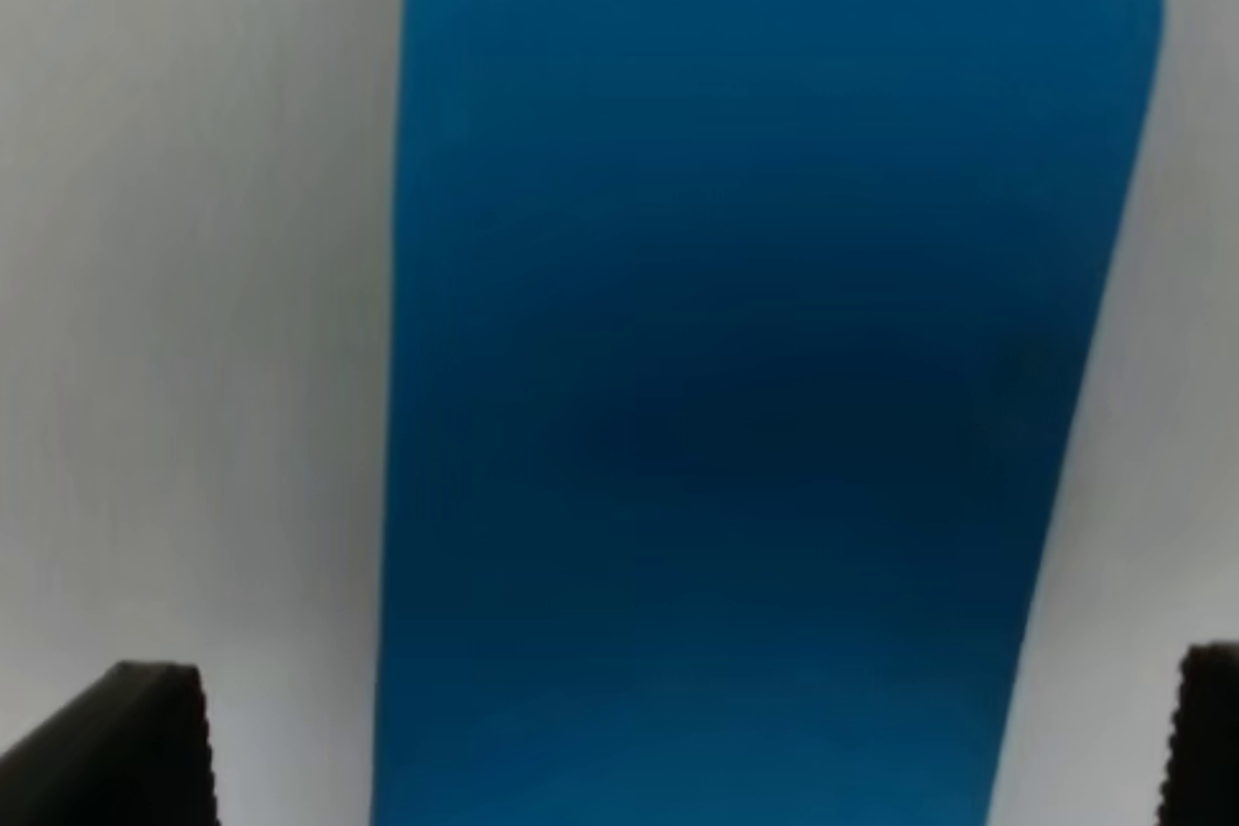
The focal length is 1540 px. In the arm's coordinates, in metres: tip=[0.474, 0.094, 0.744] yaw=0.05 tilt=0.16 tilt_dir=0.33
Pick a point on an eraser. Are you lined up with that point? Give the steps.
Eraser: pixel (750, 368)
Where the gripper would land: (673, 650)
Offset right in the image ≈ 0.005 m
Offset up in the image ≈ 0.026 m
Image right, in the arm's axes = (cos(yaw), sin(yaw)) = (cos(0.05), sin(0.05)) = (0.999, 0.050)
Image up, in the arm's axes = (-sin(yaw), cos(yaw)) = (-0.050, 0.999)
Move = offset right × image right + offset up × image up = 0.005 × (0.999, 0.050) + 0.026 × (-0.050, 0.999) = (0.004, 0.026) m
Target = tip + move = (0.474, 0.094) + (0.004, 0.026) = (0.478, 0.120) m
Length of the move = √(0.004² + 0.026²) = 0.026 m
Lined up (within 0.02 m)? 0.026 ≥ 0.02, so no
